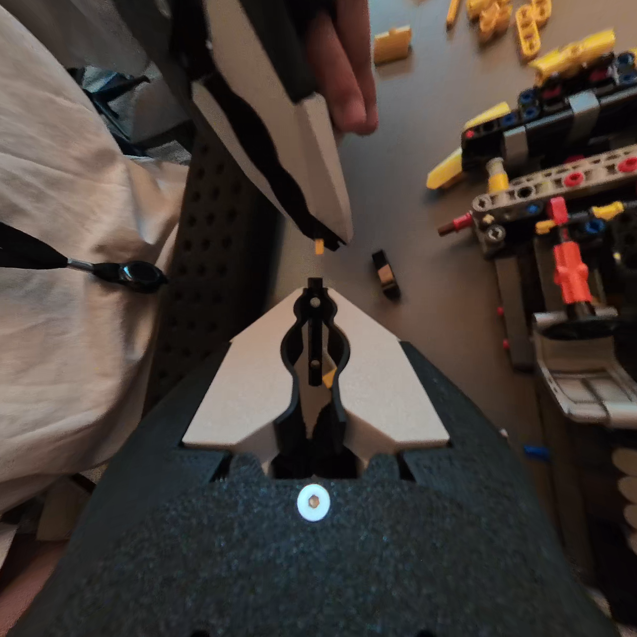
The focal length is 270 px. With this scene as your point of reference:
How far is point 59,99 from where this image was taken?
0.686ft

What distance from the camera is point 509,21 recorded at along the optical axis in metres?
0.154

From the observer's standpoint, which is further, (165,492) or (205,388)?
(205,388)

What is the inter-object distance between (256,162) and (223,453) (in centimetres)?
13.1

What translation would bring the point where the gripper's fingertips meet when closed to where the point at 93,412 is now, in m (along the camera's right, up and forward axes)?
(-0.175, -0.089, 0.056)

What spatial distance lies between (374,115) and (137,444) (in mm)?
160

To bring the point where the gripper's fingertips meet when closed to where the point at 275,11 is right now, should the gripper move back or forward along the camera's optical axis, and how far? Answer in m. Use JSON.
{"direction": "back", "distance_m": 0.070}

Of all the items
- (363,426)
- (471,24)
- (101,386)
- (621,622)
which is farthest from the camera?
(101,386)

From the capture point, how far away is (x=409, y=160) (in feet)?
0.561

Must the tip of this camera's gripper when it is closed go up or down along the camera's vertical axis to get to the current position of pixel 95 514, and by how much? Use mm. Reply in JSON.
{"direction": "down", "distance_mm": 53}

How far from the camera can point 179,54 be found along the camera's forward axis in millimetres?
117

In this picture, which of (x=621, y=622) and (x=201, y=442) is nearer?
(x=201, y=442)

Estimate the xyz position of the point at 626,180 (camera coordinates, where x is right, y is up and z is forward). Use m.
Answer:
(0.120, 0.054, 0.104)

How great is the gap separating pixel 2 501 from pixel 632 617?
1.148ft

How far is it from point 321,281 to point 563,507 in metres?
0.139

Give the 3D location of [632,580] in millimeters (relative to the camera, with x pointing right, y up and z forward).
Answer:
(109, -91, 93)

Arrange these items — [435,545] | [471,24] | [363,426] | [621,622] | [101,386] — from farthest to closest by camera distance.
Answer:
[101,386]
[471,24]
[621,622]
[363,426]
[435,545]

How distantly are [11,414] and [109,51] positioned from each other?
339 millimetres

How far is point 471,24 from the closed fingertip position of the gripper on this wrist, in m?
0.193

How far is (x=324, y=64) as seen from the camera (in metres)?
0.106

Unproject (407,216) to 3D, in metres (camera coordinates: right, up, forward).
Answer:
(0.055, 0.063, 0.166)

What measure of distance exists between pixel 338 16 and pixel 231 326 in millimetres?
166

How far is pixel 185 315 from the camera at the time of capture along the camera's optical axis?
21.2cm

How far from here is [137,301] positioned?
234 millimetres

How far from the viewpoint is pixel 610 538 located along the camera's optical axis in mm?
98

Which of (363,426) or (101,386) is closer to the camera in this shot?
(363,426)

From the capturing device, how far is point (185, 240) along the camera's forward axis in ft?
0.739
